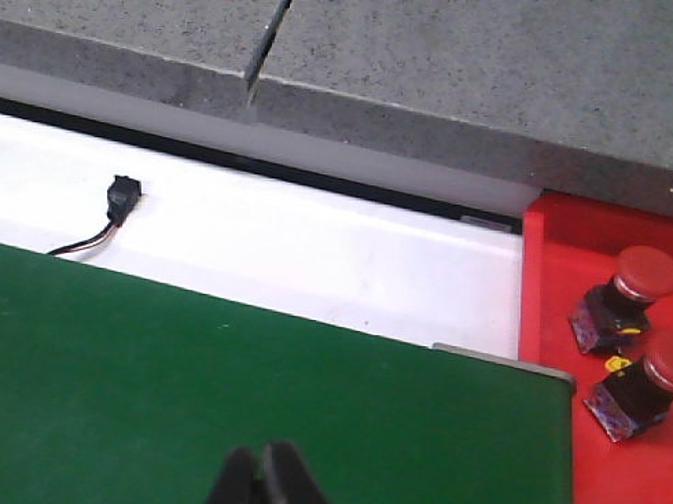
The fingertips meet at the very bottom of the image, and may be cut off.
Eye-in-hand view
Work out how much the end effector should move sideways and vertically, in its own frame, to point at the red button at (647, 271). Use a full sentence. The in-plane displacement from the gripper axis to the red button at (647, 271) amounts to 0.226 m to the right and 0.044 m down.
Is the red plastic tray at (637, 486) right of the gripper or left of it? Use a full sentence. The side of the gripper that the red plastic tray is on is the right.
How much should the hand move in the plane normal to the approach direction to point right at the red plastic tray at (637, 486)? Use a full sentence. The alignment correction needed for the red plastic tray at (637, 486) in gripper coordinates is 0.218 m to the right and 0.160 m down.
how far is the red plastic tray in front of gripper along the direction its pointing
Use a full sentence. Moving straight along its axis, the tool tip reaches the level of the red plastic tray after 0.231 m.
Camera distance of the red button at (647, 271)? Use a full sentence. Relative to the camera, the red button at (647, 271) sits at a depth of 0.395 m.
